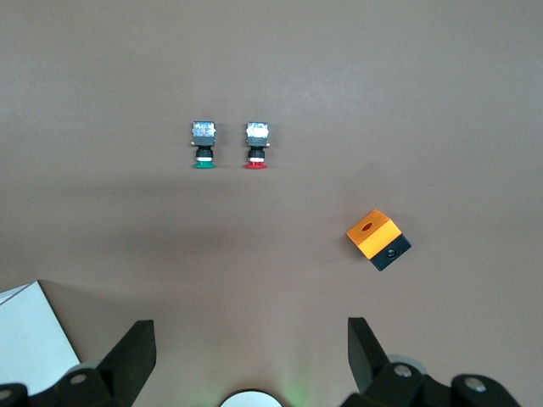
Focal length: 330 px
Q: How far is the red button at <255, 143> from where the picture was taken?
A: 55.3 centimeters
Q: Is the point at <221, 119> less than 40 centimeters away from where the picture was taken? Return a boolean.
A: false
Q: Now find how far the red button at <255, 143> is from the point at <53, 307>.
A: 50.2 centimeters
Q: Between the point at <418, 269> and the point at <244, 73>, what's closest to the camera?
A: the point at <244, 73>
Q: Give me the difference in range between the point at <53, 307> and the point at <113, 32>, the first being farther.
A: 10.1 centimeters
